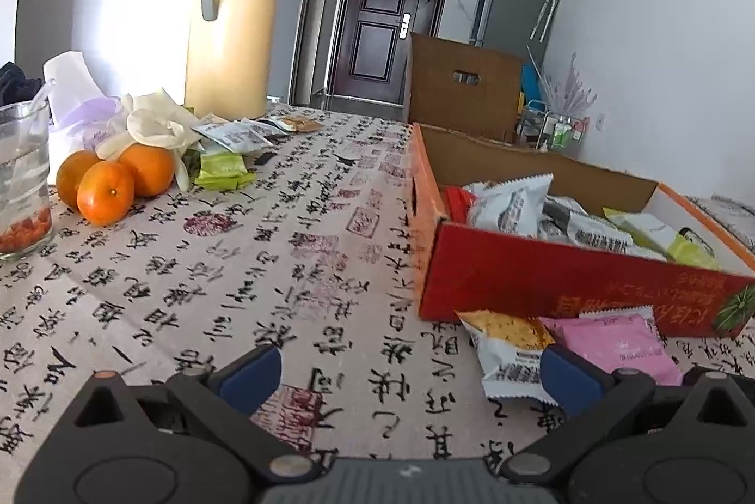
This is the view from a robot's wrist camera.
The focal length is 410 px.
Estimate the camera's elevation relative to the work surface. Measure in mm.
The camera is at 163mm.
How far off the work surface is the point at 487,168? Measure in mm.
Its height is 34mm.
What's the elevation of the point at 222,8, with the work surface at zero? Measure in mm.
It's 172mm up.
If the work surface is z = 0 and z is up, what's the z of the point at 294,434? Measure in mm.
It's 0mm up.
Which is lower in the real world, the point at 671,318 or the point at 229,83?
It's the point at 671,318.
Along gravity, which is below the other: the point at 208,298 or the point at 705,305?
The point at 208,298 is lower.
